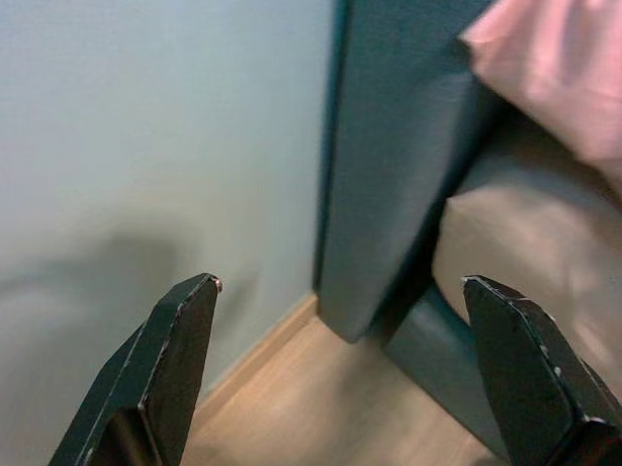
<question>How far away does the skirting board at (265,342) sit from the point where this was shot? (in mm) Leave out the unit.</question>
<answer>710</answer>
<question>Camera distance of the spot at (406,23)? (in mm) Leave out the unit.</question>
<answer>275</answer>
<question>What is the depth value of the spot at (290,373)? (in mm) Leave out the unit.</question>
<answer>692</answer>
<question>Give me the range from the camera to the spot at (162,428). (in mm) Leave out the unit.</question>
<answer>74</answer>
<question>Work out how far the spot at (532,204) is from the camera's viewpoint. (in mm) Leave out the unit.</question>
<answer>332</answer>
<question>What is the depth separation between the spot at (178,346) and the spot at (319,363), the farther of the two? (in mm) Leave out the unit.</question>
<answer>624</answer>
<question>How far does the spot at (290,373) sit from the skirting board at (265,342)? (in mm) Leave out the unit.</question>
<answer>68</answer>
